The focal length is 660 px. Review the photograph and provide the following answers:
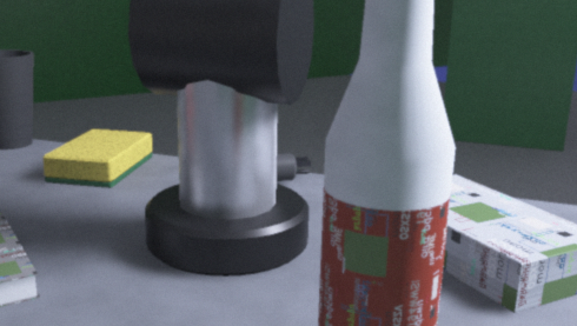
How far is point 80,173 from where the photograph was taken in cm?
65.5

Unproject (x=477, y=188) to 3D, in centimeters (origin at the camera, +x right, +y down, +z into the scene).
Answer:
(16.0, 2.2, 56.7)

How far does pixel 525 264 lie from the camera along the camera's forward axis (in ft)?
1.411

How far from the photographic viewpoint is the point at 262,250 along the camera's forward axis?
0.476 metres

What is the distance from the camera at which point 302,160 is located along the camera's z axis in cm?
68.3

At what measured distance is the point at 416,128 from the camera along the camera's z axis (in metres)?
0.288

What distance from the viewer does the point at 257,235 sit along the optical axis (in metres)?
0.472

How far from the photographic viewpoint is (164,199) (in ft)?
1.732

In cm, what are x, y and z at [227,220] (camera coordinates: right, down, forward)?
(-4.5, 4.3, 48.8)

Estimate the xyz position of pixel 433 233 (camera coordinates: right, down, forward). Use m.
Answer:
(0.066, 0.032, 0.304)

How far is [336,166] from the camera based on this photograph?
0.303 meters

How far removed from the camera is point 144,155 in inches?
28.84
